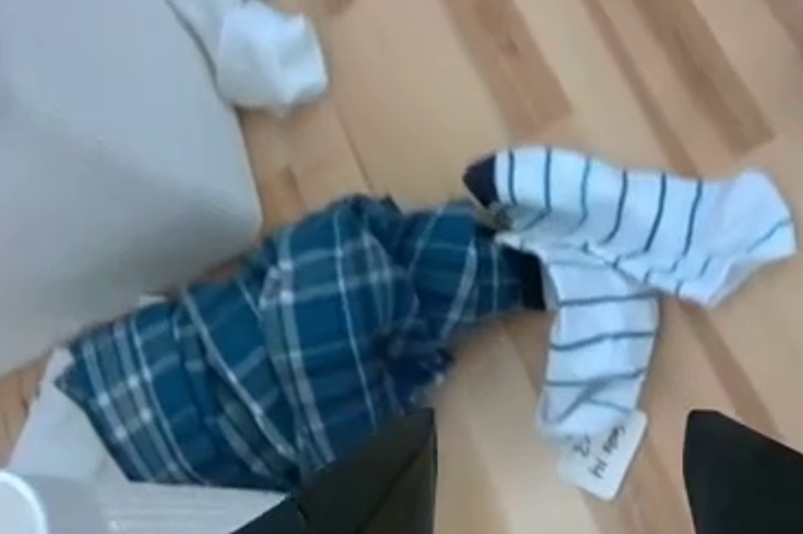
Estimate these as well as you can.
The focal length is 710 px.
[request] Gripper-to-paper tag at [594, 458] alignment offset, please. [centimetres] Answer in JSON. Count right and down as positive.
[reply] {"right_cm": 4.1, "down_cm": 13.9}
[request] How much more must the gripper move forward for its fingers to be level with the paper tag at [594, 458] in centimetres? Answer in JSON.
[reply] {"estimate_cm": 23.4}
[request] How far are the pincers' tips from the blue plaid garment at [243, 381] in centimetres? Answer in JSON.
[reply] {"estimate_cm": 25.1}
